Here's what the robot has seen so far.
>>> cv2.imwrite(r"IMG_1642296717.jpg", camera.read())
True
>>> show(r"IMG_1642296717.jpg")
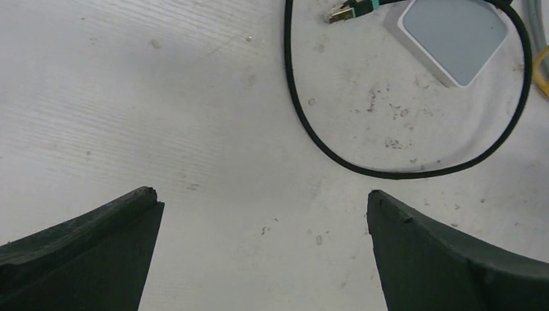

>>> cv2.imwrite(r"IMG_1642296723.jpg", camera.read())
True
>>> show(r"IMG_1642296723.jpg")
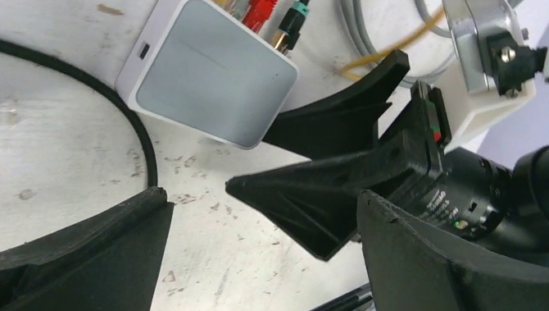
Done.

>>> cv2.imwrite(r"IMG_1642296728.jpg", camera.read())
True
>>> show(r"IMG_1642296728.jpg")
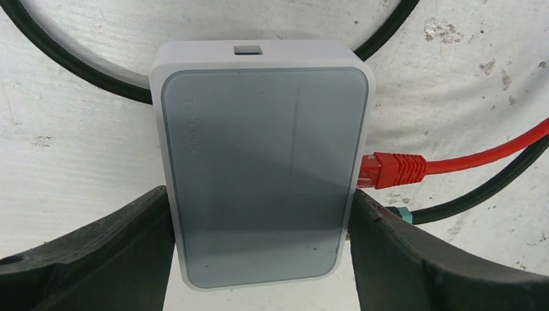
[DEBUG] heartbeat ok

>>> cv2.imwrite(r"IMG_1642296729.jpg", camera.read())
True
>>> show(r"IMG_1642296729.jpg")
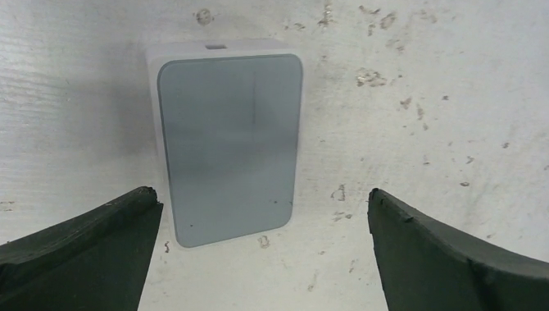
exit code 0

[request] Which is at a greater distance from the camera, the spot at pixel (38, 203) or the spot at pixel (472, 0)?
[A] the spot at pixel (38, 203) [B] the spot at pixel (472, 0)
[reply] B
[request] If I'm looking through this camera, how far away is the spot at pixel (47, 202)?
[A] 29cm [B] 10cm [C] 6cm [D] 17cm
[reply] D
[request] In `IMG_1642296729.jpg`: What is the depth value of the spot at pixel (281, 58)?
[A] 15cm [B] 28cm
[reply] A
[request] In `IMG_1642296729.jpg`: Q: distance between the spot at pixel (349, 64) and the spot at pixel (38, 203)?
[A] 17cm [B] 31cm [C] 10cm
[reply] A
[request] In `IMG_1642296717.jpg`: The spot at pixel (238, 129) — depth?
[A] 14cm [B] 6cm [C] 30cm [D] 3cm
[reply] C
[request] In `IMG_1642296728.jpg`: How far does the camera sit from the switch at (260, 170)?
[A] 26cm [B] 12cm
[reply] B
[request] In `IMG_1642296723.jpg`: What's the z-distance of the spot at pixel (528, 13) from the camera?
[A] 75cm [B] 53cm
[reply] B
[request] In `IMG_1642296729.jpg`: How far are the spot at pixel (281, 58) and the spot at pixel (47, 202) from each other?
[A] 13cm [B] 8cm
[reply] A
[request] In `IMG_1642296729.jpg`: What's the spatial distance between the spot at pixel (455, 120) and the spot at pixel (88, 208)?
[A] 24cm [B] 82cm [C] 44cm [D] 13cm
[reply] A
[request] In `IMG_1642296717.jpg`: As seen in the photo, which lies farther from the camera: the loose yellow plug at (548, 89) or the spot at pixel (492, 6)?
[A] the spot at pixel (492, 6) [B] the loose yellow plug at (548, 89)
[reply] B
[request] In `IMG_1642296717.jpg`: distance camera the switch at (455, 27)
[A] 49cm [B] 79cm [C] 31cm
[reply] C
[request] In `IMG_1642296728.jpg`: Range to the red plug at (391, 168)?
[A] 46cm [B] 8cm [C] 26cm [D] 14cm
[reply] D
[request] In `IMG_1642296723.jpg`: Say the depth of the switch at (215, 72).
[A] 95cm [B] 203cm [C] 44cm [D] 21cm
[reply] D
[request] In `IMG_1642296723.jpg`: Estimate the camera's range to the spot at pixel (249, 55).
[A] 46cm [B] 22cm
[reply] B
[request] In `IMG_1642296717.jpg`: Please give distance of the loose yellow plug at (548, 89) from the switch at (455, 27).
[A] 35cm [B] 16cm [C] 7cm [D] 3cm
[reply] B
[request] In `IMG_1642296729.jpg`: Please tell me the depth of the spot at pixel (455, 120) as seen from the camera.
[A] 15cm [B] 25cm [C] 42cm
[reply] B
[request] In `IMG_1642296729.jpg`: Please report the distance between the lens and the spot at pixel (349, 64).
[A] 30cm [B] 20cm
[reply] B
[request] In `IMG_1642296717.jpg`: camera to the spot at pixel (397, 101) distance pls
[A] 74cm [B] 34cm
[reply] B
